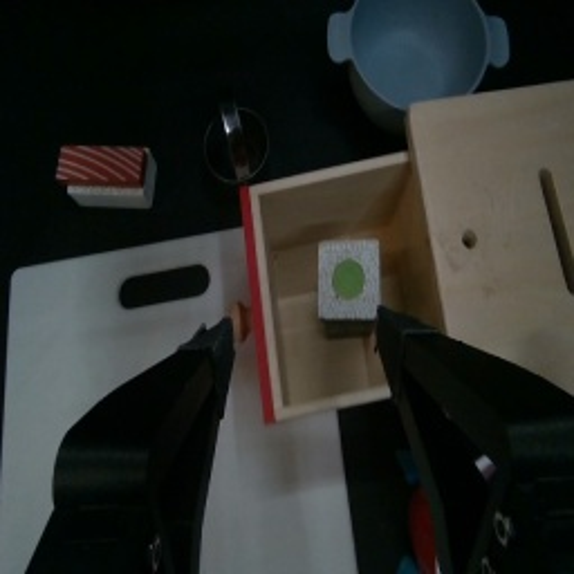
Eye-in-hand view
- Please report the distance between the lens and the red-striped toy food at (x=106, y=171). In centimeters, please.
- 29.7 centimeters
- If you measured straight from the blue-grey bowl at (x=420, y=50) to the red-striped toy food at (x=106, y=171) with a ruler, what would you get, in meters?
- 0.308 meters
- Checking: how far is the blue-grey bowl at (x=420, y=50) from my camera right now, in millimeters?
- 345 millimeters
